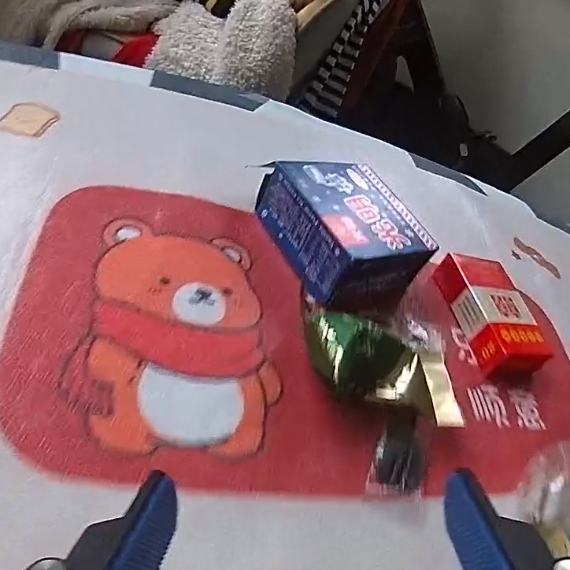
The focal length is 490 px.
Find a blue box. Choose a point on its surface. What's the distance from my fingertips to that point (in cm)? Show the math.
Where the fingertips would meet: pixel (306, 475), depth ≈ 13.1 cm
Blue box: pixel (343, 227), depth ≈ 25.4 cm
Forward = object depth − fingertip depth = 25.4 − 13.1 = 12.3 cm
Right of the fingertips ≈ 2.0 cm
Down from the fingertips ≈ -10.0 cm
Distance = √(forward² + right² + down²) = √(12.3² + 2.0² + (-10.0)²) = 16.0 cm
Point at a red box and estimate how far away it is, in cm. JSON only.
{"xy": [497, 322], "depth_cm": 29.5}
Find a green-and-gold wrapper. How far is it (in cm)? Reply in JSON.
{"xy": [375, 365], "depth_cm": 21.1}
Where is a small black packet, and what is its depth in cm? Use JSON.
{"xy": [398, 460], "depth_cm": 22.9}
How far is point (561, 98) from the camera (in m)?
0.976
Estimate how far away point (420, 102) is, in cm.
91.3
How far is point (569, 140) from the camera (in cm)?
82.5
